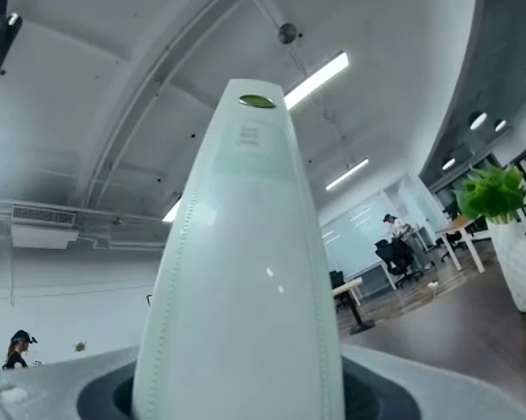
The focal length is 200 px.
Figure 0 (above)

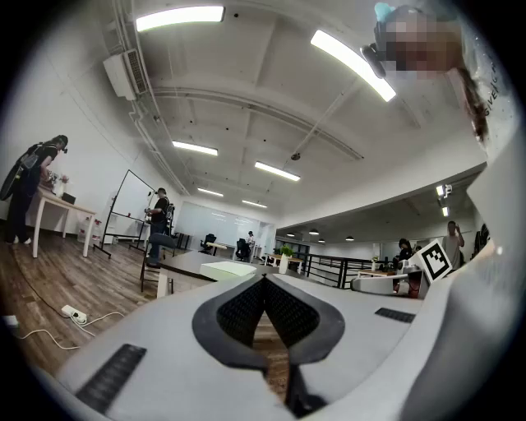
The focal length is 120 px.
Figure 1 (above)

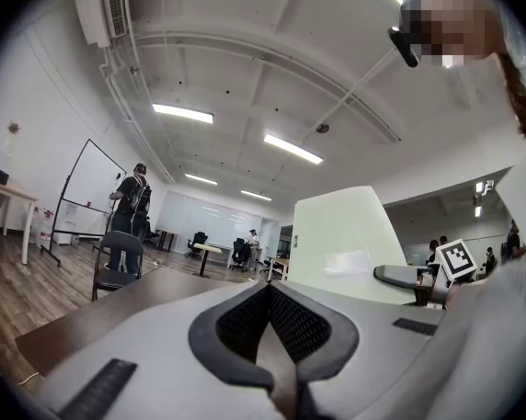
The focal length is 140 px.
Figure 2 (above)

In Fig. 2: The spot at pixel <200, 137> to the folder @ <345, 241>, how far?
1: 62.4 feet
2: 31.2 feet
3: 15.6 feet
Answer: 3
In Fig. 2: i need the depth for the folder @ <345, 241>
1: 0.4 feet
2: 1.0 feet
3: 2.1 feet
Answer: 2
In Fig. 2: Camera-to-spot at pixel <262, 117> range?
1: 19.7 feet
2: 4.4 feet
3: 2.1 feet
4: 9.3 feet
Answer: 4
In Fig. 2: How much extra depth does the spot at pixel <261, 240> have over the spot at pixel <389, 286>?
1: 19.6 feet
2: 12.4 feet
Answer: 1
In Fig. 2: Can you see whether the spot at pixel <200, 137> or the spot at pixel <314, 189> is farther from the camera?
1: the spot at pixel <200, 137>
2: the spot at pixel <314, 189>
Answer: 2
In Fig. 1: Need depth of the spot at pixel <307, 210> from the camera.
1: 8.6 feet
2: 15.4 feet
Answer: 2
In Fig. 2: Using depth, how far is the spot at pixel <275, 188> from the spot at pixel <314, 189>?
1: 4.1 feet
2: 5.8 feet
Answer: 2
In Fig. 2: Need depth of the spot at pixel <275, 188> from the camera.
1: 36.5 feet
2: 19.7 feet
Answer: 2
